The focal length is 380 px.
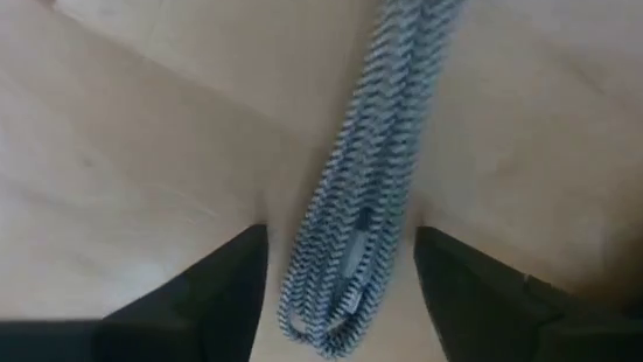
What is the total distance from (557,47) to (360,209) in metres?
0.059

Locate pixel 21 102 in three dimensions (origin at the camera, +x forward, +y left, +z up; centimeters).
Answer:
(8.5, 7.0, 1.8)

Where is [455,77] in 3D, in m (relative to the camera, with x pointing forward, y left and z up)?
(0.089, -0.031, 0.024)

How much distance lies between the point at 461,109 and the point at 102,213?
97 millimetres

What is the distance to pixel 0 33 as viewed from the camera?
3.05 inches

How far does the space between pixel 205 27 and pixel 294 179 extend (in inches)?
1.65

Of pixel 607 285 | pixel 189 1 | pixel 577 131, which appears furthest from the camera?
pixel 607 285

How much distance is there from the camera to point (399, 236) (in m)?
0.110

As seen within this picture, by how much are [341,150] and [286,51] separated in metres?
0.026

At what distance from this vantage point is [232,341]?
0.236 ft

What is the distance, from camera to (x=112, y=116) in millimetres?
88

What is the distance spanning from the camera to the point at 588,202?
4.29 inches

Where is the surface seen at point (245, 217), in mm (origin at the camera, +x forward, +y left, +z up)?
(104, 21, -10)

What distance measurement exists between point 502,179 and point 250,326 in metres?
0.075

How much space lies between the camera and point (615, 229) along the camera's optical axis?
4.50 inches

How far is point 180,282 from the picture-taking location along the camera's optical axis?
0.067 metres

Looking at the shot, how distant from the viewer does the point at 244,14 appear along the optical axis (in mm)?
80

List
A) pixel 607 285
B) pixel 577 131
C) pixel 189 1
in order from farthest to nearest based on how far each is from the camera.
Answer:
pixel 607 285, pixel 577 131, pixel 189 1

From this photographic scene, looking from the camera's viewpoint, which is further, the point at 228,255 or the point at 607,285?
the point at 607,285

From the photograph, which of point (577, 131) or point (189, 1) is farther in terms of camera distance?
point (577, 131)

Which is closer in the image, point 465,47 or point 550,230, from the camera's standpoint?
point 465,47

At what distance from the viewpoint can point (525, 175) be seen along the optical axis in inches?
4.07

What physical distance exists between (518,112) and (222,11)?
7.4 cm
